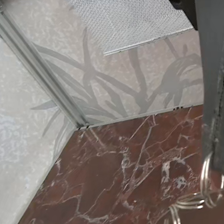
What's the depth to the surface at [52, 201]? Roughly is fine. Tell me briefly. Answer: The z-distance from the camera to the surface at [52, 201] is 66 centimetres.
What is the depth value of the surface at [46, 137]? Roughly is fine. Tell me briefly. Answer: The surface at [46, 137] sits 82 centimetres from the camera.
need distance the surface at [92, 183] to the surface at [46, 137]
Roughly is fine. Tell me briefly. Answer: Measured in 3D, the distance from the surface at [92, 183] to the surface at [46, 137] is 24 centimetres.
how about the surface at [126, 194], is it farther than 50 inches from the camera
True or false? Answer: false
